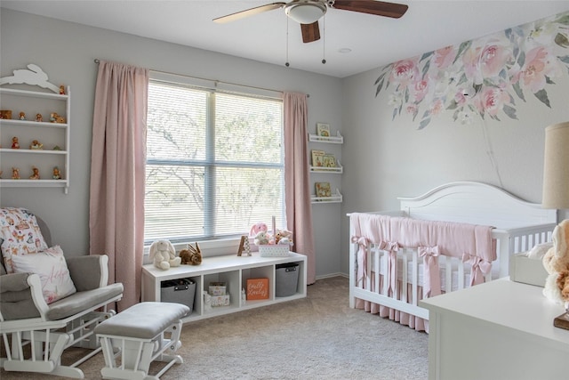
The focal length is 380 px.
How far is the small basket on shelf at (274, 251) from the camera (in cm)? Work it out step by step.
Opposite edges: (258, 251), (289, 251)
Actual size ~ 29.8 cm
Size in the image = 289 - 258 = 31 px
Depth = focal length * actual size / size in the image = 380 * 29.8 / 31 = 365.3 cm
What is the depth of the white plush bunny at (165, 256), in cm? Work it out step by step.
Opposite edges: (149, 257), (180, 257)
Actual size ~ 26.3 cm
Size in the image = 180 - 149 = 31 px
Depth = focal length * actual size / size in the image = 380 * 26.3 / 31 = 322.4 cm
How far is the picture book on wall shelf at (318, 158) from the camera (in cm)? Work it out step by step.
Opposite edges: (318, 149), (318, 167)
Actual size ~ 20.1 cm
Size in the image = 167 - 149 = 18 px
Depth = focal length * actual size / size in the image = 380 * 20.1 / 18 = 424.3 cm
